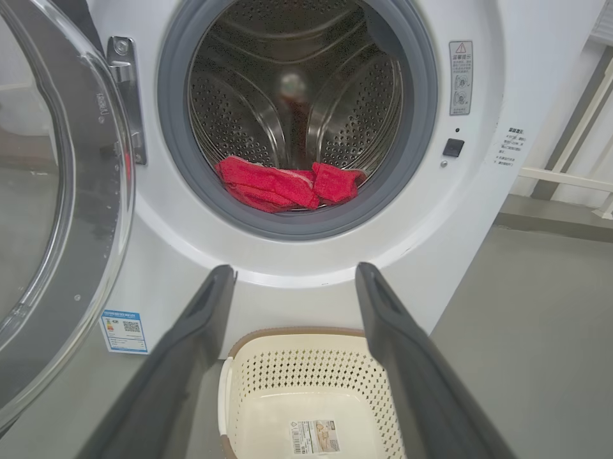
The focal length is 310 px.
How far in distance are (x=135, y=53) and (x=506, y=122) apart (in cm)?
44.5

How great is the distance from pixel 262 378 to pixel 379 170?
1.394 feet

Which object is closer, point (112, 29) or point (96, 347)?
point (112, 29)

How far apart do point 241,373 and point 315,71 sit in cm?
61.9

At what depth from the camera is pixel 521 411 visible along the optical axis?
639 mm

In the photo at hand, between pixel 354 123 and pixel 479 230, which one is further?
pixel 354 123

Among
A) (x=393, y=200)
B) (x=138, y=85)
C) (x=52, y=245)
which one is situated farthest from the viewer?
(x=393, y=200)

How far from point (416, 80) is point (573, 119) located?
1.360 meters

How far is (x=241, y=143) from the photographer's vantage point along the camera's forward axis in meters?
0.787

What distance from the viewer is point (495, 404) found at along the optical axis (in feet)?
2.096

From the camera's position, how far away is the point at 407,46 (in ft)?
1.178

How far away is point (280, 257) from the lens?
1.636 feet

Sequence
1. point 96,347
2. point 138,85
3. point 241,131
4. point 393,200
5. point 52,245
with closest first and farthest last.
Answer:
point 52,245 < point 138,85 < point 393,200 < point 96,347 < point 241,131

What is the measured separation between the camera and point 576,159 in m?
1.352

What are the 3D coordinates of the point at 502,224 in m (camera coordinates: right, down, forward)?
(0.870, -0.019, 1.404)

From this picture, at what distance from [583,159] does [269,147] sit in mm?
1396

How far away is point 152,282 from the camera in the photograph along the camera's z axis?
48.8 centimetres

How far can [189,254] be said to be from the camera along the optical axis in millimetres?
470

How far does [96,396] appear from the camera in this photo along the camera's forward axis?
522mm

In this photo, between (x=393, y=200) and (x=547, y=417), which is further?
(x=547, y=417)

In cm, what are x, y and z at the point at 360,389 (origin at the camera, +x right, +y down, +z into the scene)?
(10.6, 31.6, 59.5)

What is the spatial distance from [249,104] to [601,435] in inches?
41.45

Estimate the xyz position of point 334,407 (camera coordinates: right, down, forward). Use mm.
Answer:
(55, 341, 574)
